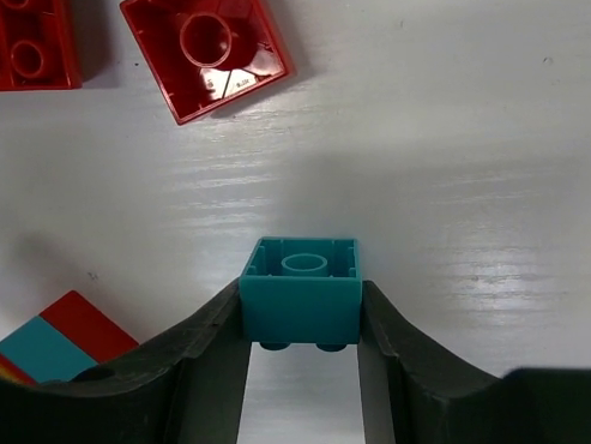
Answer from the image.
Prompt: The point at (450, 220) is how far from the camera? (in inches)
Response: 5.6 inches

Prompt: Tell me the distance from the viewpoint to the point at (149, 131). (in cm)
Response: 14.7 centimeters

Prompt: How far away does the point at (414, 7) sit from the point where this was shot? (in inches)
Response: 5.0 inches

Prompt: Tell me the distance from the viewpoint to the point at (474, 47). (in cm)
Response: 12.8 centimeters

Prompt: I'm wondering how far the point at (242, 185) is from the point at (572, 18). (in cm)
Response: 10.4 centimeters

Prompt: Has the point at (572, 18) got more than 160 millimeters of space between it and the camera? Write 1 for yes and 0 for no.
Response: 0

